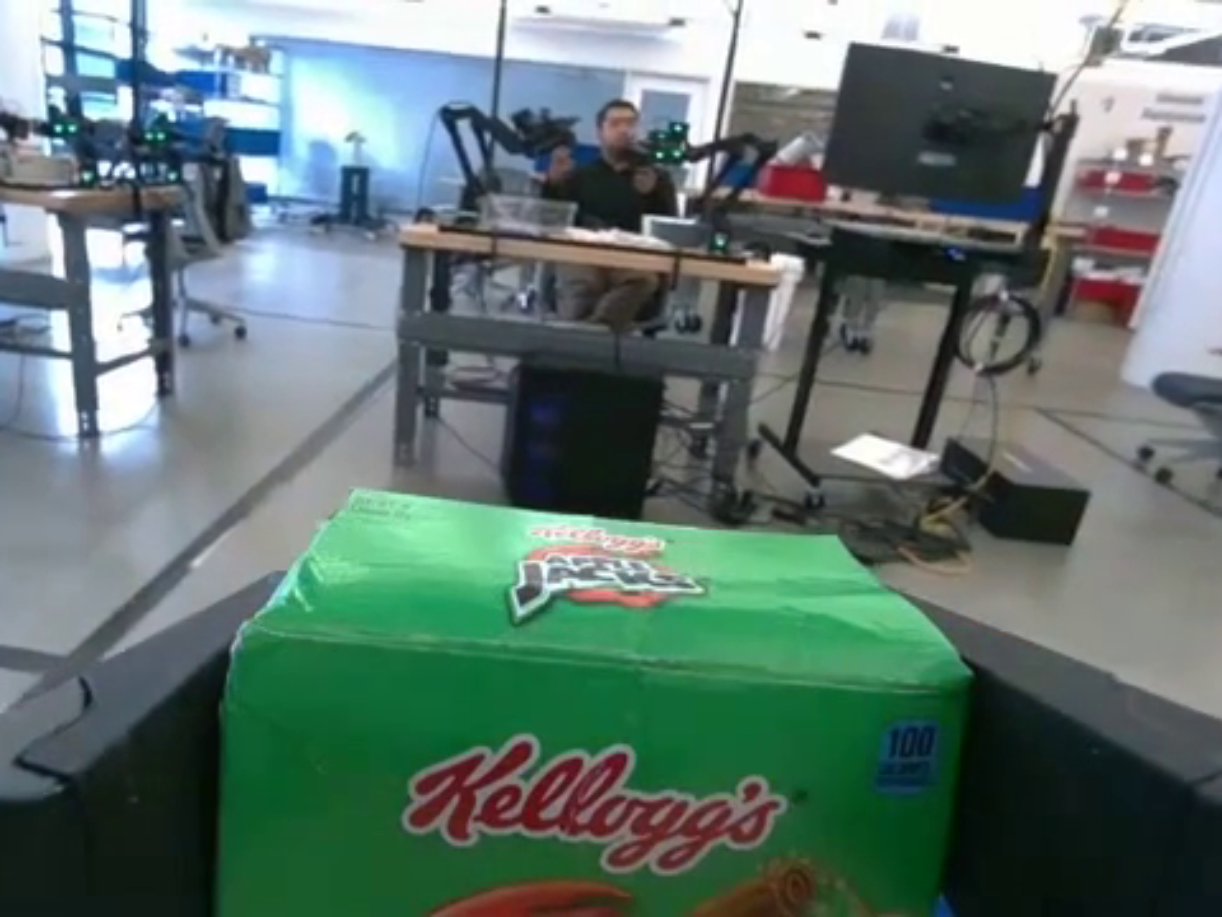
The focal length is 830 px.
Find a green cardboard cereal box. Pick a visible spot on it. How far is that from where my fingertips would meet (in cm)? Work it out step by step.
Where the fingertips would meet: pixel (575, 610), depth ≈ 11.0 cm
Green cardboard cereal box: pixel (584, 717), depth ≈ 7.6 cm
Ahead = object depth − fingertip depth = 7.6 − 11.0 = -3.4 cm
Right of the fingertips ≈ -0.2 cm
Down from the fingertips ≈ 0.4 cm
Distance = √(ahead² + right² + down²) = √((-3.4)² + (-0.2)² + 0.4²) = 3.4 cm
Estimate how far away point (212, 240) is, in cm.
387.8
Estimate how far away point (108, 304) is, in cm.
344.3
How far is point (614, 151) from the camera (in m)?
3.230
